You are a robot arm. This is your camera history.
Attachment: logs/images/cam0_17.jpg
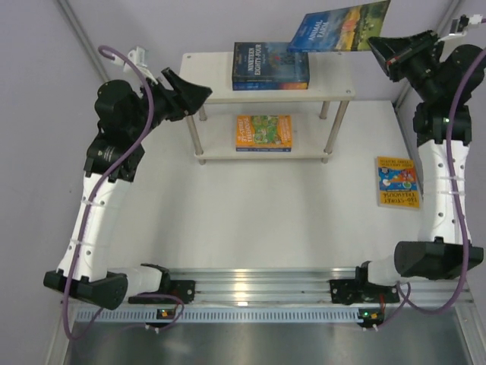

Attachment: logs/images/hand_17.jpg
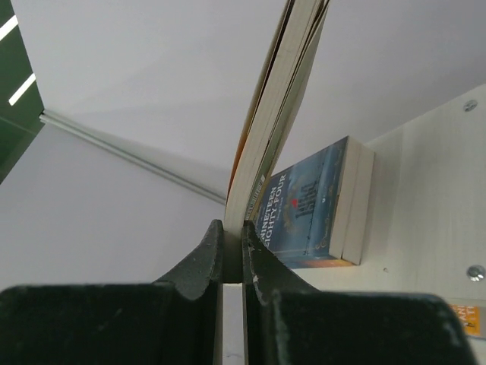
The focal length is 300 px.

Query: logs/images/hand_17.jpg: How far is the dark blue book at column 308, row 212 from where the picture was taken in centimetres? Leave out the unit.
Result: 35.7
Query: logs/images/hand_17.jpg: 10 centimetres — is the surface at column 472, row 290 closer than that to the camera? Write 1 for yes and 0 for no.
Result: 0
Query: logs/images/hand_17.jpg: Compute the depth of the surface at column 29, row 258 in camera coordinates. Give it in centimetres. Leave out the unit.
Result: 79.1
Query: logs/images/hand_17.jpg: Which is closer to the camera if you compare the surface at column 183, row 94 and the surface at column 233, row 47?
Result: surface at column 233, row 47
